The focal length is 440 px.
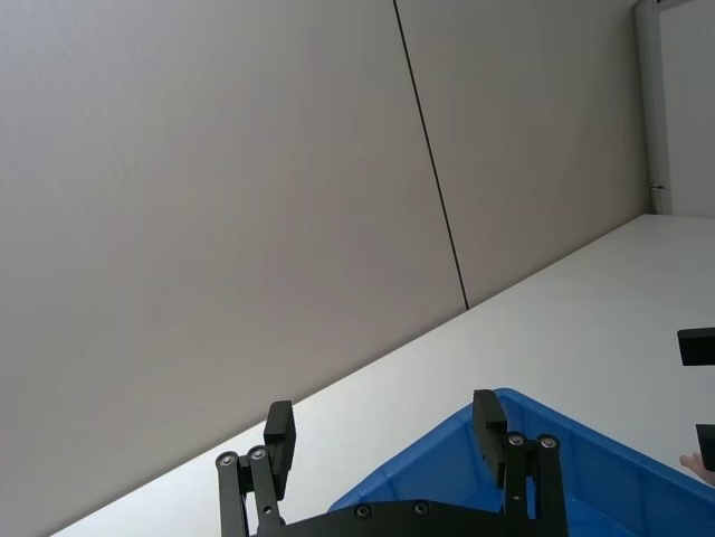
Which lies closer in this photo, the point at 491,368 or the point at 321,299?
the point at 491,368

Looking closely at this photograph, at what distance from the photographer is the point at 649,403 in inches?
15.10

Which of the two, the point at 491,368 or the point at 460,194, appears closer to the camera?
the point at 491,368

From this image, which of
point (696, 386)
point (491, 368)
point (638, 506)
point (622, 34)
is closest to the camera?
point (638, 506)

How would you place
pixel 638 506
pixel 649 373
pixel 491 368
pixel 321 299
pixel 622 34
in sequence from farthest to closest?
pixel 622 34 → pixel 321 299 → pixel 491 368 → pixel 649 373 → pixel 638 506

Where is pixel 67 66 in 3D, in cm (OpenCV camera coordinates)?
(-26.5, -17.7, 39.6)

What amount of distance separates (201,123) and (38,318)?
241 millimetres

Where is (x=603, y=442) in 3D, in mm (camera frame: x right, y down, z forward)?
(157, 116, 281)

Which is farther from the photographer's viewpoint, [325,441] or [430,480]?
[325,441]

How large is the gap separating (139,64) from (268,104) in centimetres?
12.8

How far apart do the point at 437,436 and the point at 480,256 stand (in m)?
0.36

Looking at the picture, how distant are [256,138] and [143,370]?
0.889ft

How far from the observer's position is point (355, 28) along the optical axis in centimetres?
50.7

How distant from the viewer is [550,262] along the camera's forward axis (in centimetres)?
70.5

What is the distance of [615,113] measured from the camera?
71.1 cm

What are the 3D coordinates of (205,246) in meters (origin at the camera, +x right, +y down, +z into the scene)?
(-0.164, -0.016, 0.468)

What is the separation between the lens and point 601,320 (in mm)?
521

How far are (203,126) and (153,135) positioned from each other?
0.162 ft

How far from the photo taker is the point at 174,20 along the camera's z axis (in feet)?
1.40

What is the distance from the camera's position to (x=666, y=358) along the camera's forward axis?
16.92 inches

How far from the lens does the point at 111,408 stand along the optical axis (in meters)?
0.44

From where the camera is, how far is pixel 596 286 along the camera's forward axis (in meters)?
0.60

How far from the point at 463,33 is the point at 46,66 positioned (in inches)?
18.36
